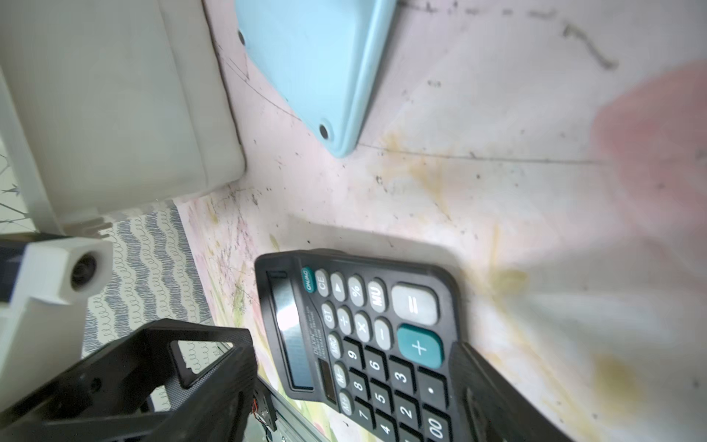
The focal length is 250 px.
(1) Sighting down the gripper, is the calculator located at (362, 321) within 0.48 inches of that line?
Solution: No
(2) What's the depth of the calculator in this frame (inches)? A rough figure will do.
Solution: 6 inches
